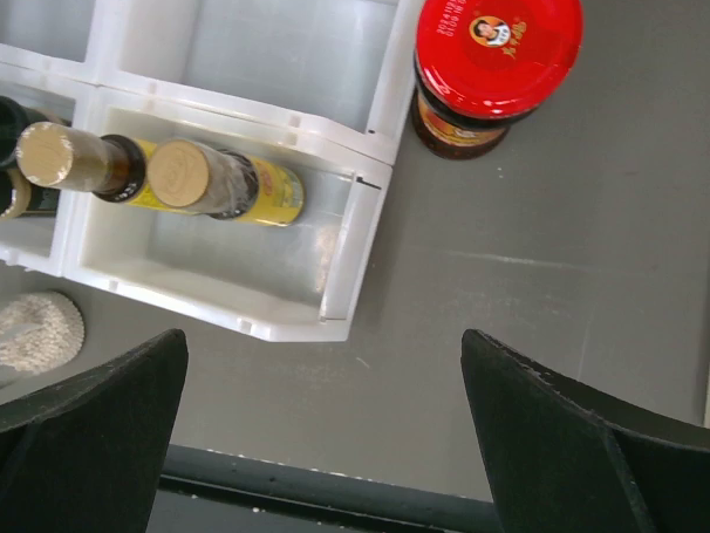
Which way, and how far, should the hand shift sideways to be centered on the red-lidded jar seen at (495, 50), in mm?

69 millimetres to the right

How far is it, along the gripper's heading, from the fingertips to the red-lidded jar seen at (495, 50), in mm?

108 millimetres

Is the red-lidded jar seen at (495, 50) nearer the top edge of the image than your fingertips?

yes

